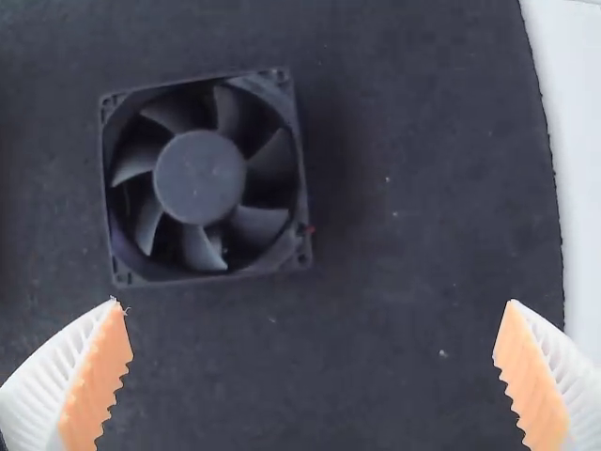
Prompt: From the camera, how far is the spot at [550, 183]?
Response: 0.261 meters

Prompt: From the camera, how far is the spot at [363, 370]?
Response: 0.262 meters

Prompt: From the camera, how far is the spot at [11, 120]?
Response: 0.249 meters

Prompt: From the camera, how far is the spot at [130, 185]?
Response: 0.228 meters

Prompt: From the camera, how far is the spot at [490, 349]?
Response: 0.265 meters

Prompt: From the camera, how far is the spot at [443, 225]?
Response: 0.260 meters

